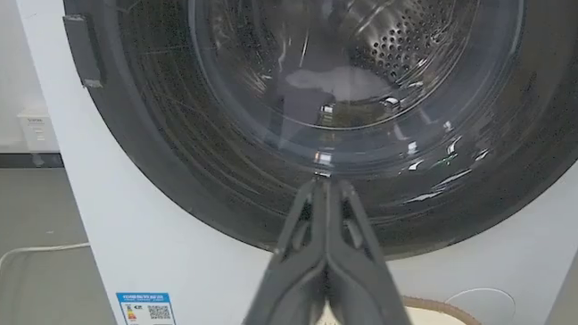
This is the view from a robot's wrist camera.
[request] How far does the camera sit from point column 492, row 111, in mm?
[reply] Around 411 millimeters.
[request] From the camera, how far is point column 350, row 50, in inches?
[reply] About 17.8 inches.
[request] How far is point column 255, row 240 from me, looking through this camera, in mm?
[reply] Roughly 483 millimeters from the viewpoint.
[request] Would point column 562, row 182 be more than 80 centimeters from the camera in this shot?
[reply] No.
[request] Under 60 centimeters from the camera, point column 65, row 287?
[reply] No.
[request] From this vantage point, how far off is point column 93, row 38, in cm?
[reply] Point column 93, row 38 sits about 39.2 centimeters away.
